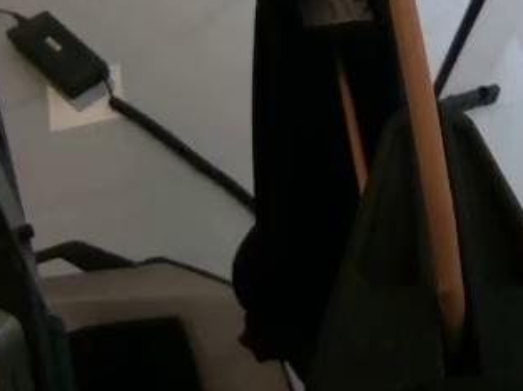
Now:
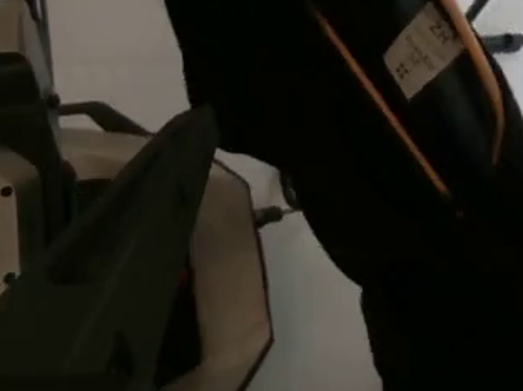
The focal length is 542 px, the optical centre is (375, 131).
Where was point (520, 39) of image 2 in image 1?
[495, 89]
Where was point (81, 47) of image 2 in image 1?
[37, 190]
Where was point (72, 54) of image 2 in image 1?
[28, 199]
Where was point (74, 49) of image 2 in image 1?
[29, 193]
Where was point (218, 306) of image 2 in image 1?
out of view
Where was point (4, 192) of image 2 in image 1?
out of view
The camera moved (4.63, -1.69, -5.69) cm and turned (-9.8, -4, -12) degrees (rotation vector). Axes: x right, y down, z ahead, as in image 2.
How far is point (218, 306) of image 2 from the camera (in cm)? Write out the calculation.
In image 1: out of view, so can't triangulate
Depth ≈ 74.7 cm
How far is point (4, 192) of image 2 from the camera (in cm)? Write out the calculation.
In image 1: out of view, so can't triangulate
Depth ≈ 37.4 cm
